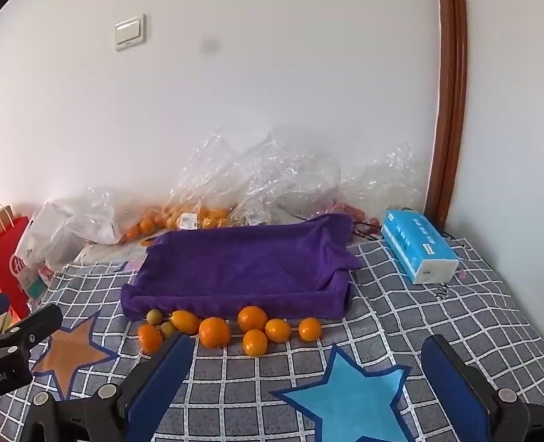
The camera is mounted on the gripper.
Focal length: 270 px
sensor-to-spot at (474, 395) distance (mm) = 52
sensor-to-spot at (470, 315) distance (mm) = 317
Euclidean the spot at (474, 395)–the spot at (470, 315) (mm) = 369
measured depth of the spot at (499, 94) (mm) = 391
foreground pick, the spot at (246, 122) vs the spot at (344, 408) = spot at (344, 408)
